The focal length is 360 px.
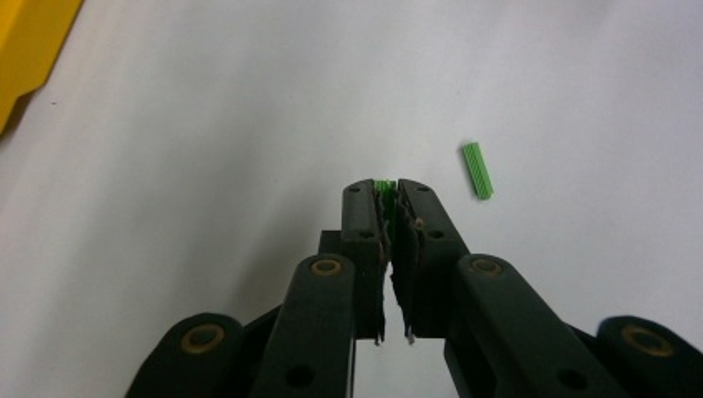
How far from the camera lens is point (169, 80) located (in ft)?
0.510

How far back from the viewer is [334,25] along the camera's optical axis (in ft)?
0.524

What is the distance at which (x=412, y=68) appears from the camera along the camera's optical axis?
0.160 meters

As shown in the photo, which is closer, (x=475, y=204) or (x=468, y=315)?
(x=468, y=315)

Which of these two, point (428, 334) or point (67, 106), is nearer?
point (428, 334)

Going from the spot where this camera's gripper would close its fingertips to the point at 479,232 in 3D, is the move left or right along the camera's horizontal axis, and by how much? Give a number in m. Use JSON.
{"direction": "right", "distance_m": 0.046}

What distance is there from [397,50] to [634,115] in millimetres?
113

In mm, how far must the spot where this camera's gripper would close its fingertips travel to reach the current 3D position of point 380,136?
57

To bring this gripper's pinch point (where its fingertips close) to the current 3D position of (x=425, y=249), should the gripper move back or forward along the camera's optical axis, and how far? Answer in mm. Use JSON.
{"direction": "back", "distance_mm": 35}

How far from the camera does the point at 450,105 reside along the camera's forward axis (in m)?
0.160

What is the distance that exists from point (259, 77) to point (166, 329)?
0.114 meters

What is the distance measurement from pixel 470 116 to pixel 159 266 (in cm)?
14.9

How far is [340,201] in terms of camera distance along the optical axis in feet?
0.510

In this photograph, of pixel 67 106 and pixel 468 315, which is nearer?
pixel 468 315

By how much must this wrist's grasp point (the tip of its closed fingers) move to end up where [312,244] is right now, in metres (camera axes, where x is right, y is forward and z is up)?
(-0.027, 0.042, -0.013)

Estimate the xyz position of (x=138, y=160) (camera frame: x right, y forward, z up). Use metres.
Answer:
(-0.090, 0.153, 0.017)

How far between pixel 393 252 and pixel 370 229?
21 millimetres

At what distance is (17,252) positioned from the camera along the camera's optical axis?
148 millimetres

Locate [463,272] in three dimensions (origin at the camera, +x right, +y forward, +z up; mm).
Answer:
(22, 70, -14)

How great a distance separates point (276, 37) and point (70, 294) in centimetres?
14.0

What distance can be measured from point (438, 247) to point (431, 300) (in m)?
0.012

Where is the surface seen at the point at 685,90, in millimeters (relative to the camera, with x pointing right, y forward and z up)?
(155, 165, 50)

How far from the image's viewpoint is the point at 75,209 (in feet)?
0.494

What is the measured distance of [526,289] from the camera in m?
0.065

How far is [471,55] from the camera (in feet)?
0.530
